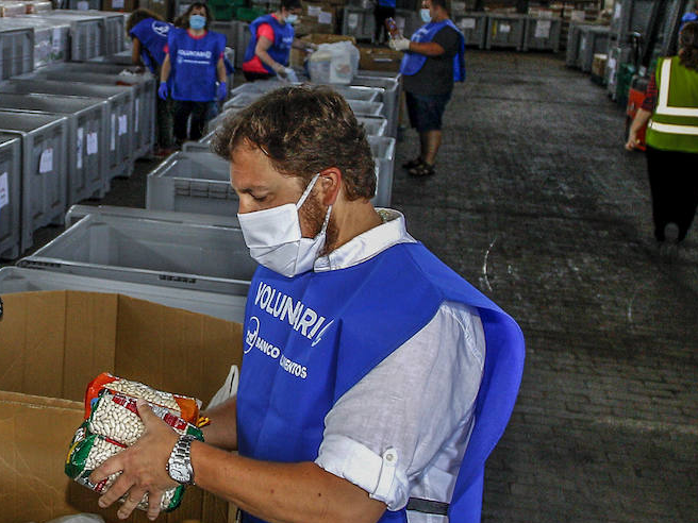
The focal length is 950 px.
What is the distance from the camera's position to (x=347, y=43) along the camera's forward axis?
964 centimetres

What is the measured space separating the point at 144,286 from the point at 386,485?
1805mm

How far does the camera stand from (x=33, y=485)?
72.8 inches

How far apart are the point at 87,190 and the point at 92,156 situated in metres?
0.29

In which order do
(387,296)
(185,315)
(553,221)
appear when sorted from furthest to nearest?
(553,221) → (185,315) → (387,296)

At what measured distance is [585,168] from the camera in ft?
34.1

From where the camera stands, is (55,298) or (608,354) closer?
(55,298)

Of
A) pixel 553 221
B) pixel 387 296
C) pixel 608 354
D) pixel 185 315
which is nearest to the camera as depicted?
pixel 387 296

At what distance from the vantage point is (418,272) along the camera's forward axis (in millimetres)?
1578

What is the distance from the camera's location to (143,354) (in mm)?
2639

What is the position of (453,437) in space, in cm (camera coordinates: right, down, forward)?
(17, 29, 168)

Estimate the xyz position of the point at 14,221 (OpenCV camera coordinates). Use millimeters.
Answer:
(-2160, -249, 5918)

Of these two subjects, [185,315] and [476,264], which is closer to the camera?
[185,315]

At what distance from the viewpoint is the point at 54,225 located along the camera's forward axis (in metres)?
6.85

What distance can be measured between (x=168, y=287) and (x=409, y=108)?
22.4 feet

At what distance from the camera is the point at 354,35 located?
18.2 m

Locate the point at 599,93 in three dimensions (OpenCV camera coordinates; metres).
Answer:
(3.92, -2.70, 15.61)

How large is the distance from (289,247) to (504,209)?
7.10 m

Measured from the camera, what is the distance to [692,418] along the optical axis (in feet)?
16.3

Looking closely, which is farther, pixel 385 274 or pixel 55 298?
pixel 55 298

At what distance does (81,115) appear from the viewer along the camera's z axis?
692 cm

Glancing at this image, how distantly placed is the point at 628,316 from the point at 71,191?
3951 millimetres

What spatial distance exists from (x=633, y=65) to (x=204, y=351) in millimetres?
12312
